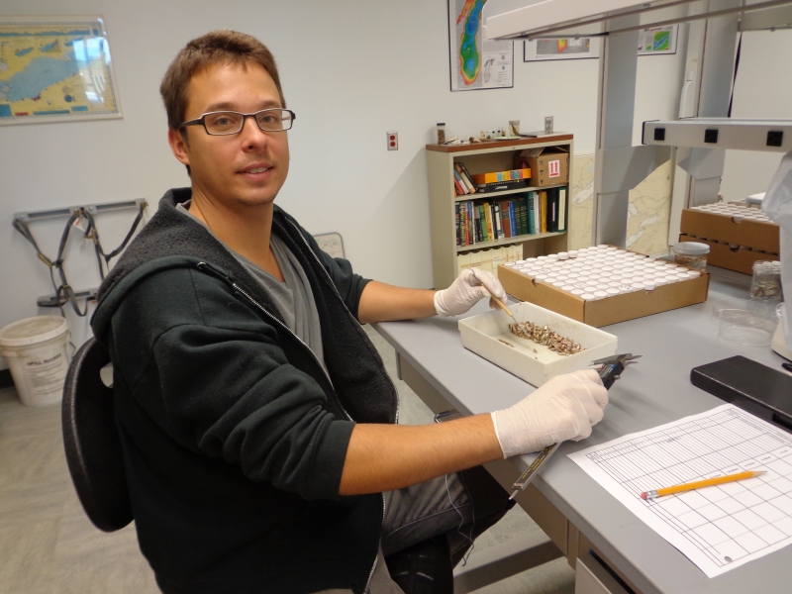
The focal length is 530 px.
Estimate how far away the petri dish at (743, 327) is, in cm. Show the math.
Edges: (718, 324), (774, 329)
True size ~ 12.0 cm
Size in pixels = sqrt((774 - 718)**2 + (329 - 324)**2) = 56 px
Distance from the camera = focal length * true size / size in pixels = 530 * 12.0 / 56 = 113.6 cm
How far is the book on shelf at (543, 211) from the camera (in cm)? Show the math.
Edges: (543, 190), (543, 232)
True size ~ 28.3 cm
Size in pixels = 232 - 190 = 42 px
Distance from the camera = focal length * true size / size in pixels = 530 * 28.3 / 42 = 357.1 cm
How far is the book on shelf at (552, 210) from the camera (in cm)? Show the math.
Edges: (552, 188), (552, 231)
True size ~ 29.1 cm
Size in pixels = 231 - 188 = 43 px
Distance from the camera = focal length * true size / size in pixels = 530 * 29.1 / 43 = 358.7 cm
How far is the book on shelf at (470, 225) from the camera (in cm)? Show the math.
Edges: (470, 201), (470, 244)
True size ~ 27.9 cm
Size in pixels = 244 - 201 = 43 px
Distance from the camera = focal length * true size / size in pixels = 530 * 27.9 / 43 = 343.9 cm
